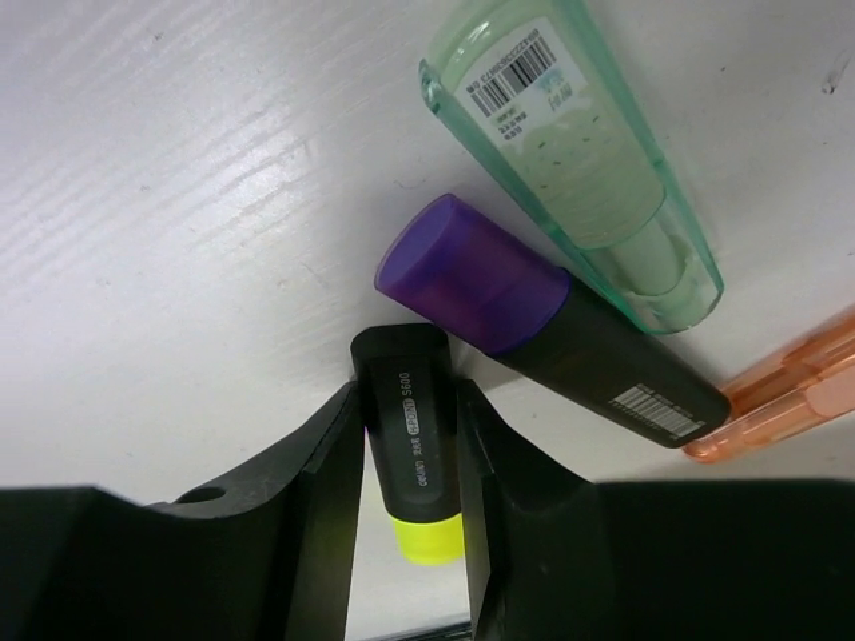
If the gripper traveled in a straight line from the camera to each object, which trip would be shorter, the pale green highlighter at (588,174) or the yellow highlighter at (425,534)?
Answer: the pale green highlighter
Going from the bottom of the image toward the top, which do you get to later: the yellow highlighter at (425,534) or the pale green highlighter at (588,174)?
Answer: the pale green highlighter
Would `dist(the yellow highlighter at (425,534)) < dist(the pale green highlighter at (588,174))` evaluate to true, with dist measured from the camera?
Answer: no
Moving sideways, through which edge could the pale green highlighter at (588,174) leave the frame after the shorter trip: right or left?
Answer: right
